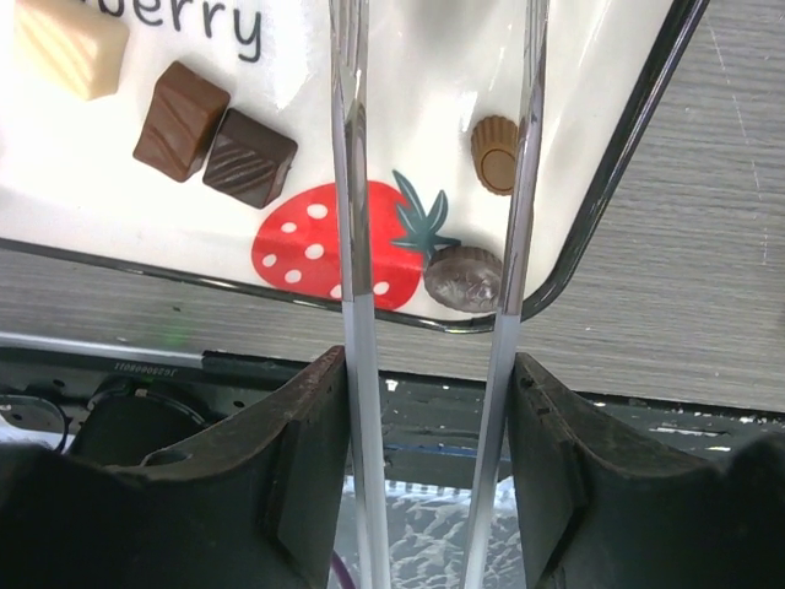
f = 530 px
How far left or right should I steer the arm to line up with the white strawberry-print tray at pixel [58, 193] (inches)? 6.0 in to the left
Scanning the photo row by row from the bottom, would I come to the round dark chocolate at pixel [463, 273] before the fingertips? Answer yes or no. no
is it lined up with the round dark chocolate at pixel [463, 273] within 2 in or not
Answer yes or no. yes
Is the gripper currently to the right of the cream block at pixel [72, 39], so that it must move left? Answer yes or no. yes
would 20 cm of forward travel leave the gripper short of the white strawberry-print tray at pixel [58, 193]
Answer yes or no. no
